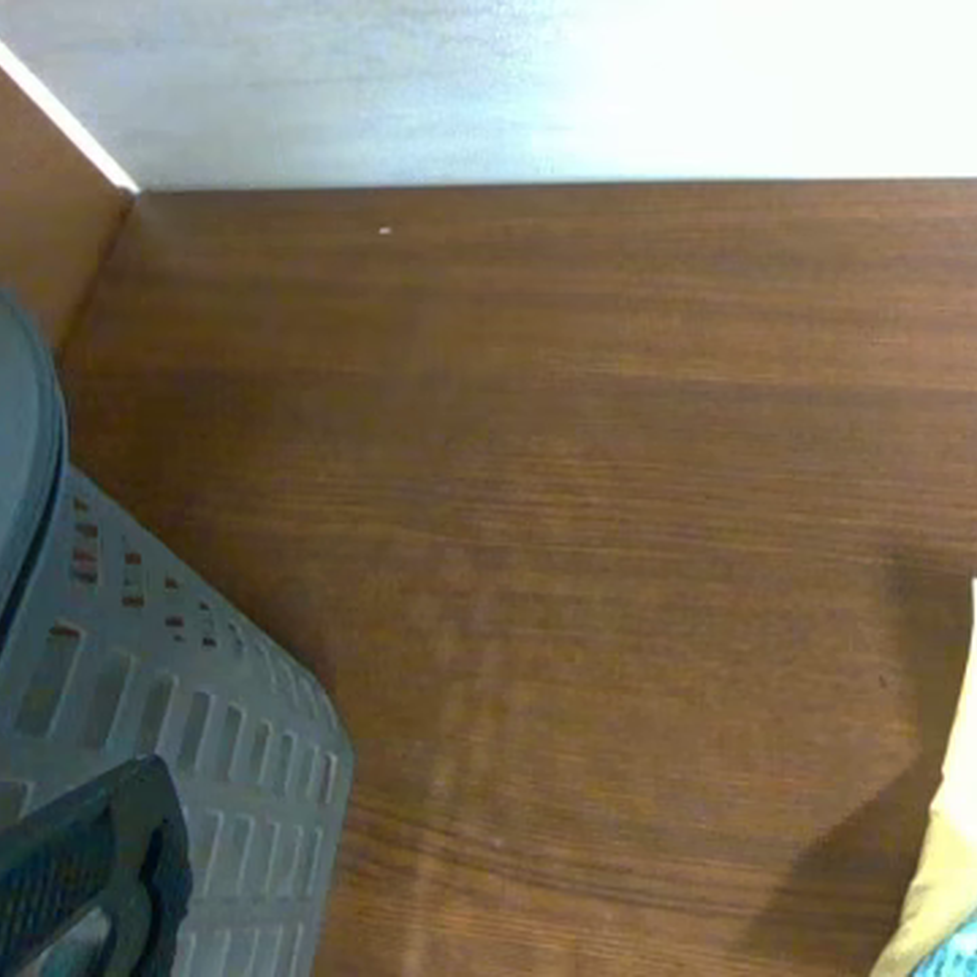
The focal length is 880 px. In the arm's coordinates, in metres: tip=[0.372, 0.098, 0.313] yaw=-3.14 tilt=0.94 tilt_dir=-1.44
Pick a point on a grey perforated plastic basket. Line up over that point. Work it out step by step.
Grey perforated plastic basket: at (71, 663)
Where the gripper would land: (745, 905)
Error right in the image ≈ -0.156 m
Error up in the image ≈ 0.047 m
Image right, in the arm's axes = (cos(yaw), sin(yaw)) = (cos(-3.14), sin(-3.14)) = (-1.000, -0.002)
Image up, in the arm's axes = (-sin(yaw), cos(yaw)) = (0.002, -1.000)
Move = error right × image right + error up × image up = -0.156 × (-1.000, -0.002) + 0.047 × (0.002, -1.000) = (0.156, -0.047) m
Goal = tip + move = (0.372, 0.098) + (0.156, -0.047) = (0.528, 0.051) m
Distance to move = √(0.156² + (-0.047)²) = 0.163 m
Lined up before the move (within 0.02 m)? 0.163 ≥ 0.02, so no
